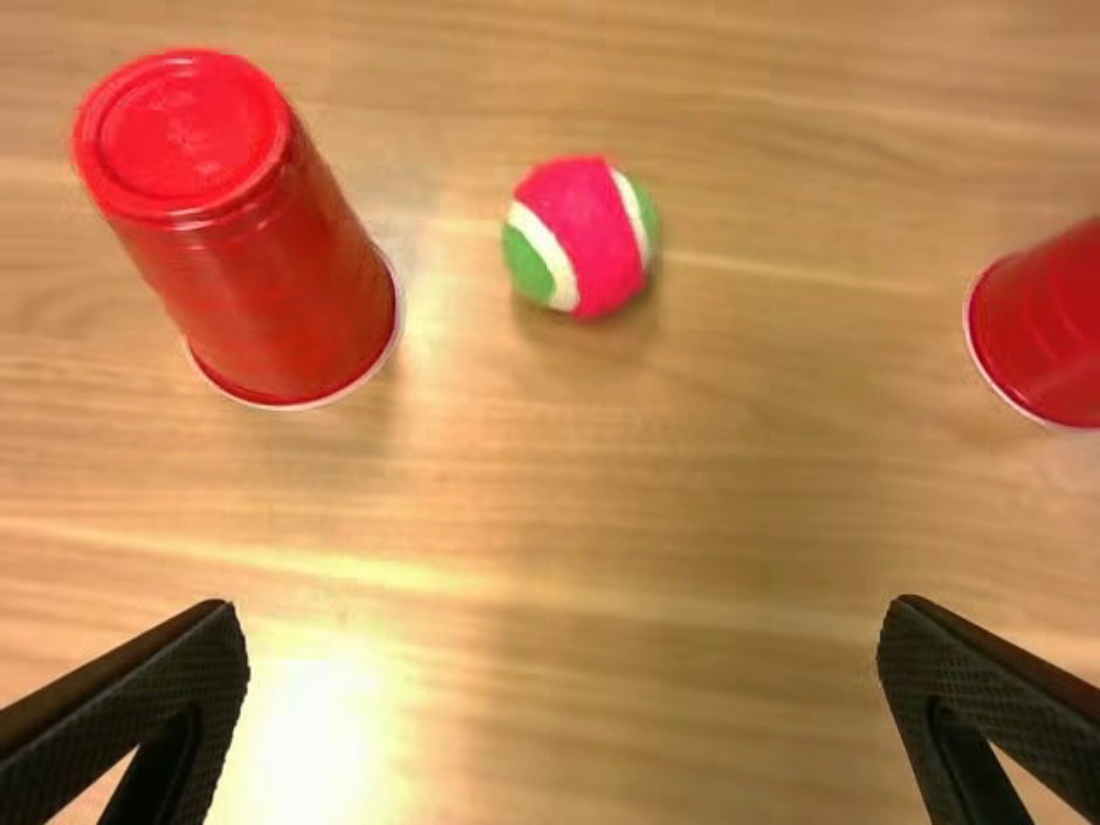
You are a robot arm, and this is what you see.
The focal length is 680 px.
how big is the cup at pixel (200, 164) lengthwise
1. 0.14 metres
2. 0.25 metres
3. 0.82 metres
4. 0.45 metres
=> 1
Give me the width of the cup at pixel (200, 164), please.
1. 0.12 metres
2. 0.07 metres
3. 0.04 metres
4. 0.22 metres
=> 2
What depth does the camera see the cup at pixel (200, 164) at?
1. 0.03 metres
2. 0.19 metres
3. 0.10 metres
4. 0.06 metres
=> 2
